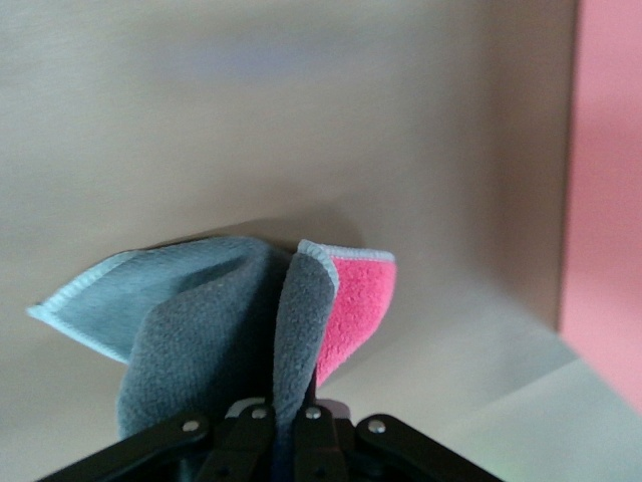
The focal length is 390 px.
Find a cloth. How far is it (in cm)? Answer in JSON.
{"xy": [217, 321], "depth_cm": 16.3}
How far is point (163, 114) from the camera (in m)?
0.16
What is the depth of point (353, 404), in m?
0.28
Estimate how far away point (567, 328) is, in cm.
30.1
